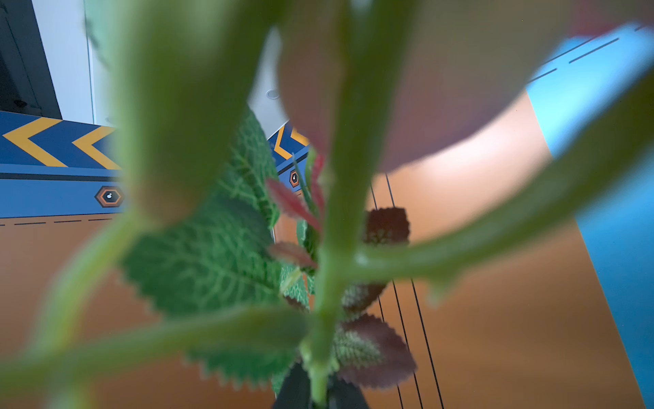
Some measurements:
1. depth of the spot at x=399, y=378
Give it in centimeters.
Approximately 7.3 centimeters
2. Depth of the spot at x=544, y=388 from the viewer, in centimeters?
Approximately 26.7 centimeters
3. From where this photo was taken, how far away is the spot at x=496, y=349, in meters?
Approximately 0.299 meters
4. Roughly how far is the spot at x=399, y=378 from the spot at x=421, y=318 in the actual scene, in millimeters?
Approximately 351 millimeters
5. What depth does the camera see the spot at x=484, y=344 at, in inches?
Approximately 12.1 inches
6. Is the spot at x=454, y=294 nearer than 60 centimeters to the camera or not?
Yes
